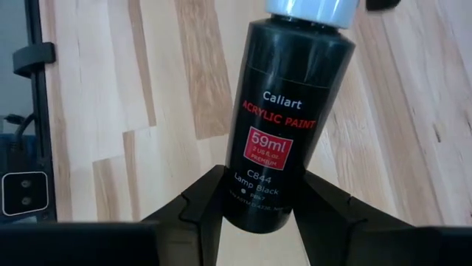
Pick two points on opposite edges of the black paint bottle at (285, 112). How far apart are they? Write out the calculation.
Physical size ≈ 3.1 cm
Endpoints: (234, 102), (326, 120)
Apparent size = √((326 - 234)² + (120 - 102)²) = 94 px
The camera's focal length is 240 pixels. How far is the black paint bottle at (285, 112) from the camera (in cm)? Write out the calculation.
Depth = focal length × physical size / apparent size = 240 × 3.1 / 94 = 7.9 cm
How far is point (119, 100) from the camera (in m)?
0.281
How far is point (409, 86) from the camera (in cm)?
22.6
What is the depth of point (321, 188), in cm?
8.0
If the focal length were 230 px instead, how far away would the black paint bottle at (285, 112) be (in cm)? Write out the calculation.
Depth = focal length × physical size / apparent size = 230 × 3.1 / 94 = 7.6 cm
